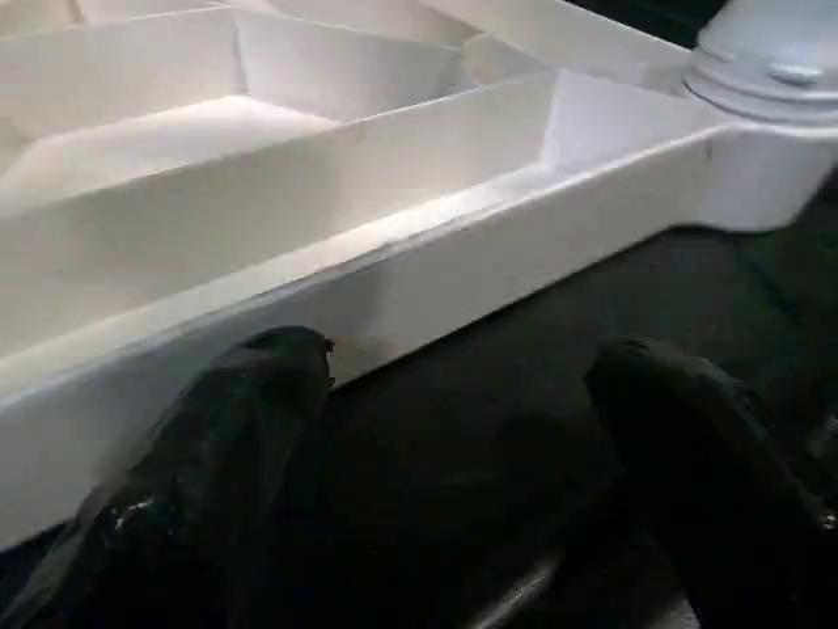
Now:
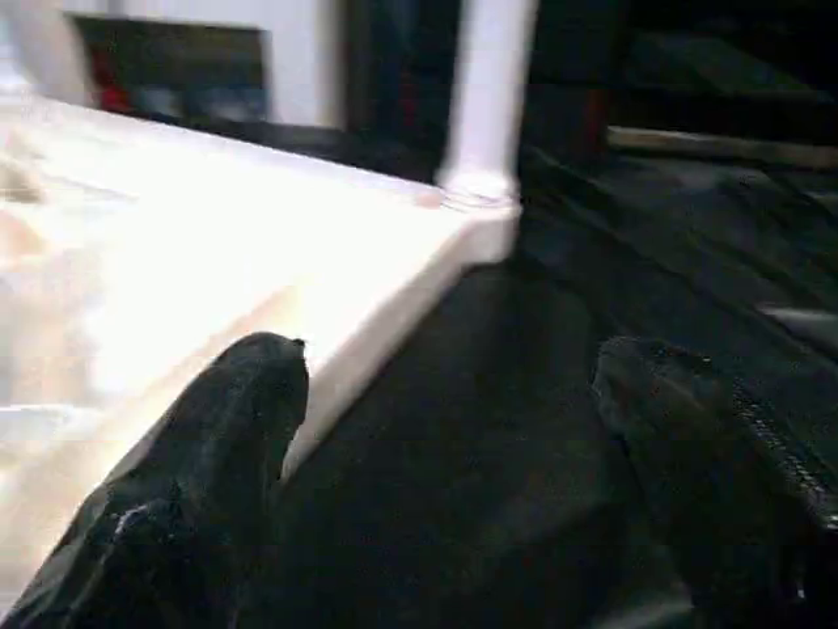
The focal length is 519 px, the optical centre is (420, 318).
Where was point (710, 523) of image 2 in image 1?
on the gripper
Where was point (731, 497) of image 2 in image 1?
on the gripper
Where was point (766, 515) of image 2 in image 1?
on the gripper
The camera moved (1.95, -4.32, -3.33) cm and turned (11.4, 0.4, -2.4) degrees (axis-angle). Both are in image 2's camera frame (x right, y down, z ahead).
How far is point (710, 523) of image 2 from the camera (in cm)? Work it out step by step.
Same point in image 1: it moves with the camera, so can't triangulate
Depth by eye ≈ 8.3 cm
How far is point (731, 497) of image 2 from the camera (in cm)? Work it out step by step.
Same point in image 1: it moves with the camera, so can't triangulate
Depth by eye ≈ 7.9 cm
